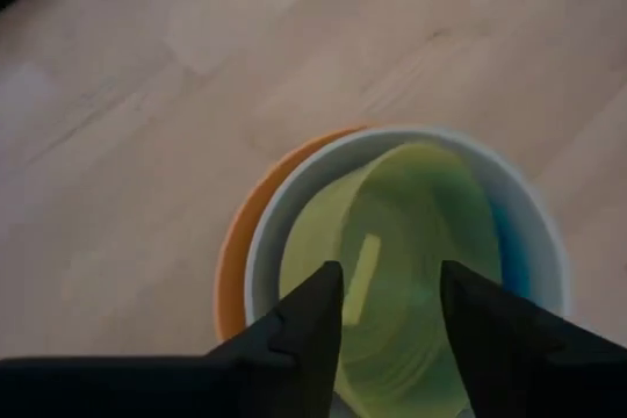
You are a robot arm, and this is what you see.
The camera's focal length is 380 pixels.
Q1. In the direction the fingers point, how far is the orange bowl located at 236,245 ahead of the jaws, in mm? Roughly is fine. Digits only.
A1. 79

Q2. What's the left-right separation from the fingertips to the orange bowl located at 236,245, in mm? Roughly is fine.
A2. left by 75

